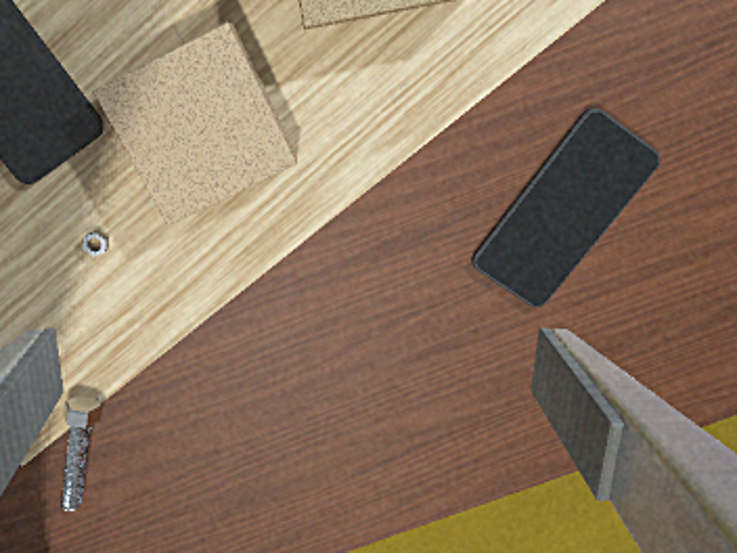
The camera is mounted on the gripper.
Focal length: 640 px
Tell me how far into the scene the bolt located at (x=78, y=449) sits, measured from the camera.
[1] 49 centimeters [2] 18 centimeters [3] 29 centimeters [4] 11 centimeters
1
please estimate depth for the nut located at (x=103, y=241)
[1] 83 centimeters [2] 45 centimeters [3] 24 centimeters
2
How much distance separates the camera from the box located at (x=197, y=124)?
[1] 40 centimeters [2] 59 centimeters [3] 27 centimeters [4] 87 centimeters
1
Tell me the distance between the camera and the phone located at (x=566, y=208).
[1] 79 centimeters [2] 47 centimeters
2
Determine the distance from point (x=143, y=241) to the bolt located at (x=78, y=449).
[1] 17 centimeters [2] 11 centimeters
1
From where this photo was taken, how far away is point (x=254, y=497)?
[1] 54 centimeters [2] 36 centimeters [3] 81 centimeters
1
